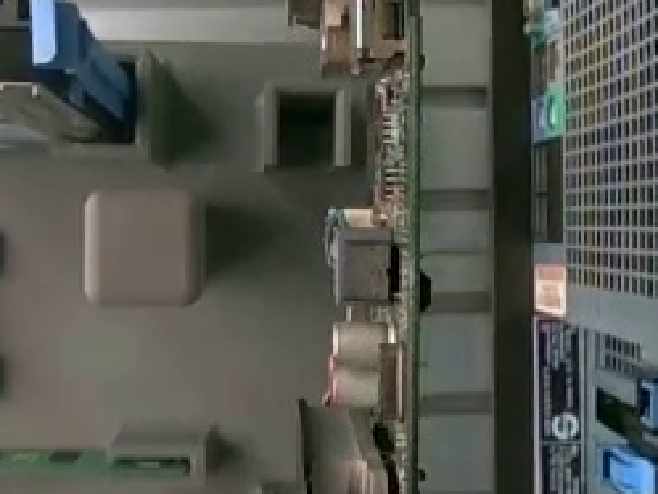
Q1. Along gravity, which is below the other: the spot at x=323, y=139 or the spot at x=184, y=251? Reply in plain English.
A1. The spot at x=323, y=139 is lower.

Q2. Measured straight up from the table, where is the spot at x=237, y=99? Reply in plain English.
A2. It's 0.0 cm up.

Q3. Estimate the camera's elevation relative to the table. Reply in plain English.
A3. It's 39.7 cm up.

